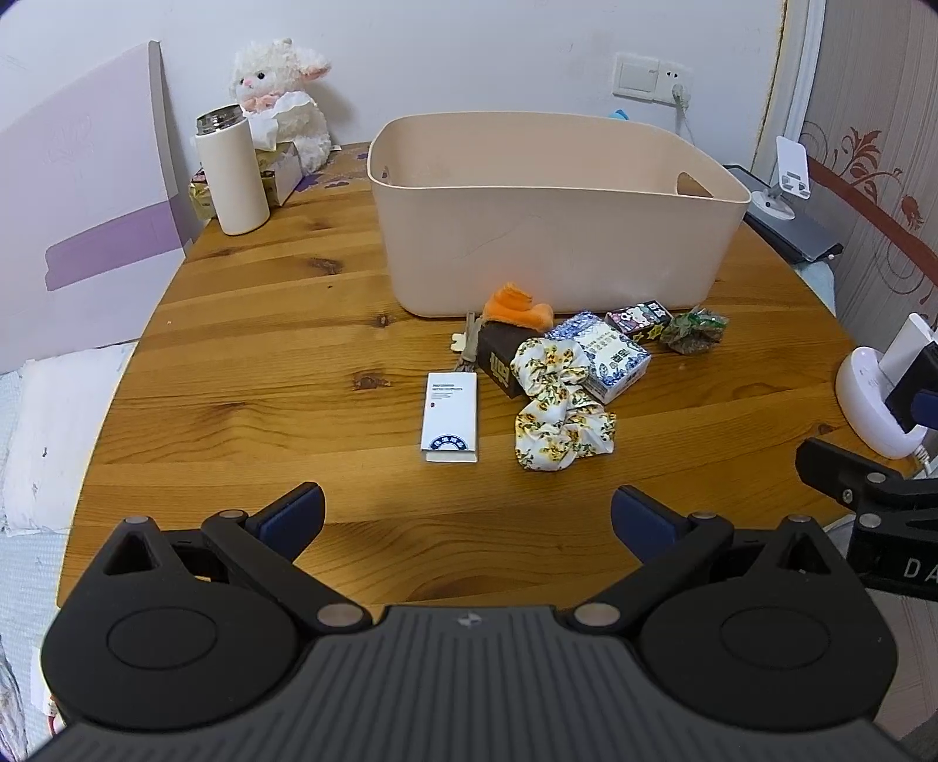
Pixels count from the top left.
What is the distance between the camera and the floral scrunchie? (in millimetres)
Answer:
241
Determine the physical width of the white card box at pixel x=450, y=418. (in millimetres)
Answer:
32
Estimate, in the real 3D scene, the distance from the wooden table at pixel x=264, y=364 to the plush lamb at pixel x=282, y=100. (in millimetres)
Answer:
424
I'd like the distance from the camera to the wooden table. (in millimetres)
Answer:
311
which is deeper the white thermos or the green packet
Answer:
white thermos
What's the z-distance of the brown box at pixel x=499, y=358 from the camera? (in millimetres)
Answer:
277
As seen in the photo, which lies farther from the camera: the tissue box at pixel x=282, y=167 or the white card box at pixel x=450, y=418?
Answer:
tissue box
